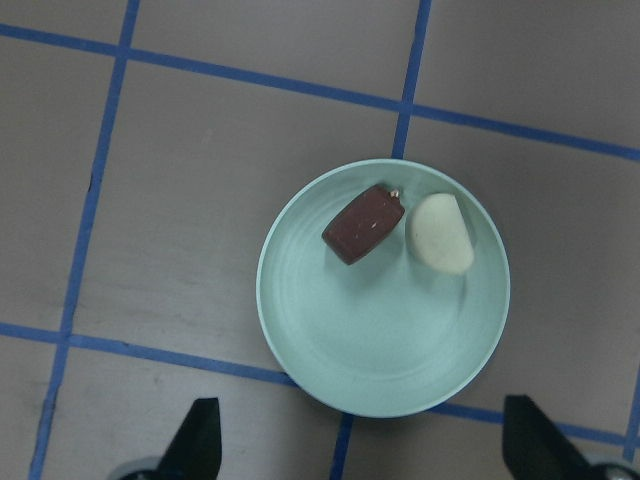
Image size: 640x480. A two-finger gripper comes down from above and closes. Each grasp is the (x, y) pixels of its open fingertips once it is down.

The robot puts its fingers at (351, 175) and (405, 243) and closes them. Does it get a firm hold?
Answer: Yes

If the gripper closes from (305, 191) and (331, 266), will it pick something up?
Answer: No

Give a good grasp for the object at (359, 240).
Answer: [[335, 197], [388, 248]]

